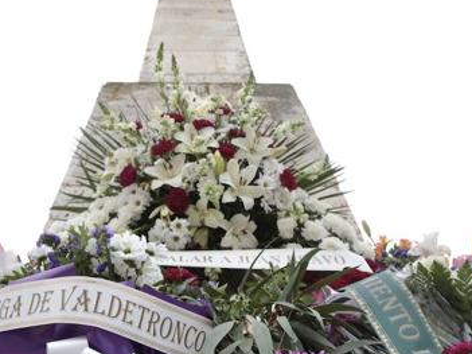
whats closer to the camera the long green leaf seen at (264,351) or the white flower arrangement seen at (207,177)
the long green leaf

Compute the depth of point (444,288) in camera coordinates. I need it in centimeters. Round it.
roughly 118 cm

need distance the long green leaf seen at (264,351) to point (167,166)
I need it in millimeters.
roughly 818 mm

